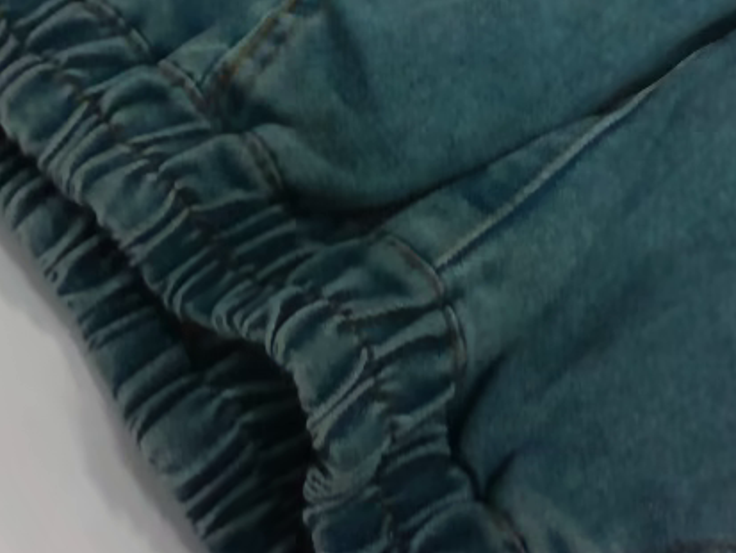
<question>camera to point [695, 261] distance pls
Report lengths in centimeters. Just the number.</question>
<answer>29.4</answer>
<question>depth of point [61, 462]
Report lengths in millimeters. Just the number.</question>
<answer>221</answer>
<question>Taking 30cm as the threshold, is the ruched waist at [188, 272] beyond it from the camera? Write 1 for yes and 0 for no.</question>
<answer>0</answer>
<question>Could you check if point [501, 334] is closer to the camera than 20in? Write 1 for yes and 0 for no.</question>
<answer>1</answer>
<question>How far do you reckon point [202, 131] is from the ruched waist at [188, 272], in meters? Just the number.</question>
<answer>0.036</answer>
